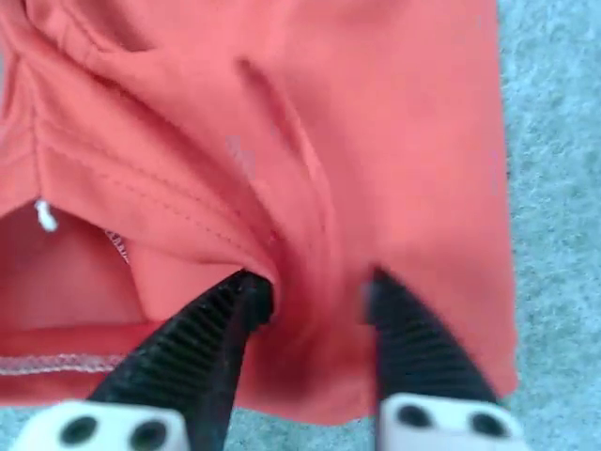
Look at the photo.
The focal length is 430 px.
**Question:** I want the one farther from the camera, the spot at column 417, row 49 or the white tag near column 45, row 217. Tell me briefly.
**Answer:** The farther one is the white tag near column 45, row 217.

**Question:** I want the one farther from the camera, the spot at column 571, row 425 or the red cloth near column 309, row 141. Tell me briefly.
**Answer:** The farther one is the spot at column 571, row 425.

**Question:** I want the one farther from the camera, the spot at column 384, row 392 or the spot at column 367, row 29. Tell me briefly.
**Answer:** The farther one is the spot at column 367, row 29.

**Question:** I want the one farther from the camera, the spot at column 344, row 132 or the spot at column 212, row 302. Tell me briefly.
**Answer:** The farther one is the spot at column 344, row 132.

